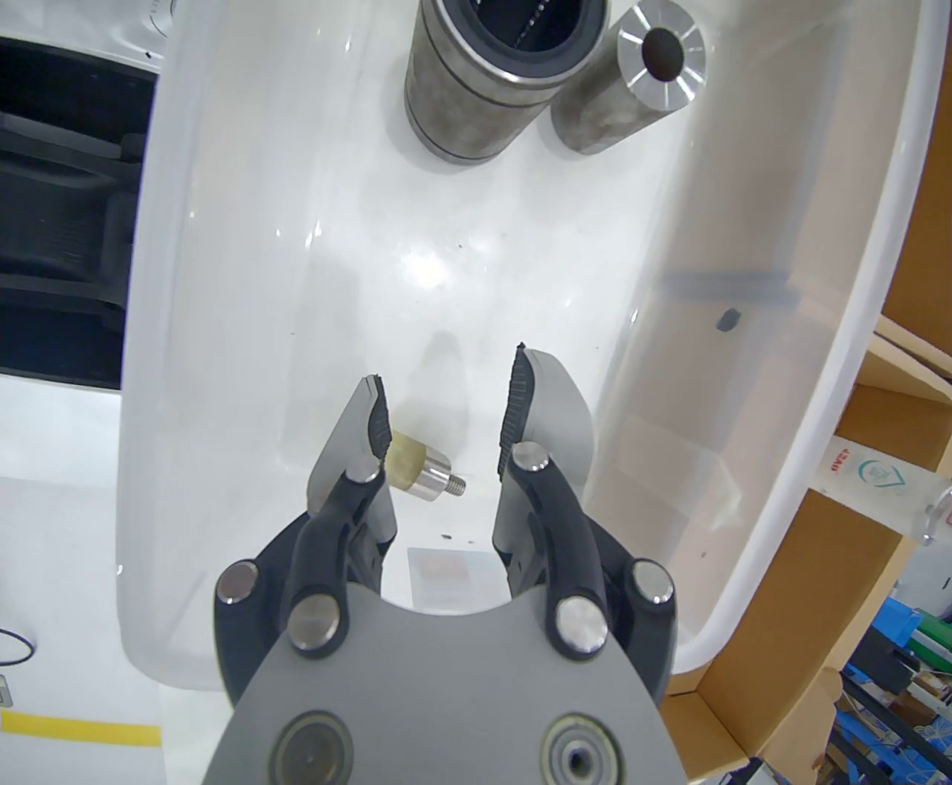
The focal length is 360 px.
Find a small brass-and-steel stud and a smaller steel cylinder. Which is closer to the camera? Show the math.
Small brass-and-steel stud: at (419, 471), depth ≈ 17.2 cm
Smaller steel cylinder: at (631, 82), depth ≈ 11.4 cm
Compare the depths: 11.4 < 17.2
Answer: smaller steel cylinder
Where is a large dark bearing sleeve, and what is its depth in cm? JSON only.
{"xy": [485, 82], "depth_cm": 9.3}
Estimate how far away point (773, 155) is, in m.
0.134
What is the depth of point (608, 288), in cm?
18.8
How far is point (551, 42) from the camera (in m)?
0.098
